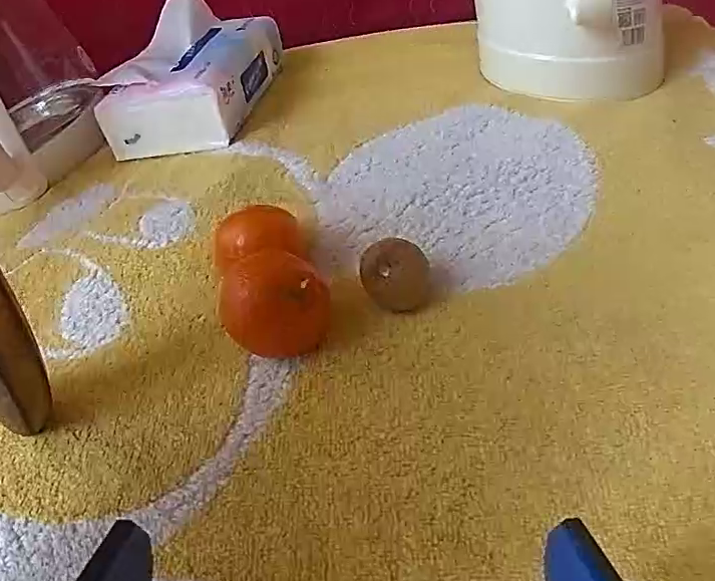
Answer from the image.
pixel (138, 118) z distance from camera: 37.3 cm
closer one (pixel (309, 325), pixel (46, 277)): pixel (309, 325)
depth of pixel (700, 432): 16.4 cm
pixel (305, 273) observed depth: 21.2 cm
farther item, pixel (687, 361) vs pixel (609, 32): pixel (609, 32)
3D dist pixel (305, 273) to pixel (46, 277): 16.8 cm
